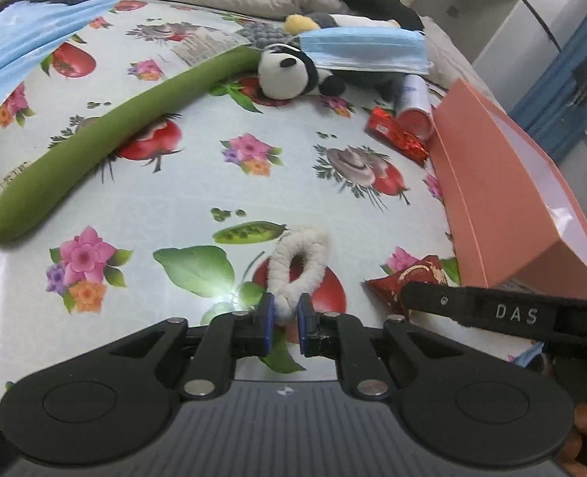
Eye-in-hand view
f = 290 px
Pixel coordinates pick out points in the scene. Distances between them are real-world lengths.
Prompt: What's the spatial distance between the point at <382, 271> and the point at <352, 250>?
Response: About 3.2 centimeters.

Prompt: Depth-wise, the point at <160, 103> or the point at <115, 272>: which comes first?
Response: The point at <115, 272>.

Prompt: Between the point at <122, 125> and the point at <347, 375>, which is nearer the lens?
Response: The point at <347, 375>.

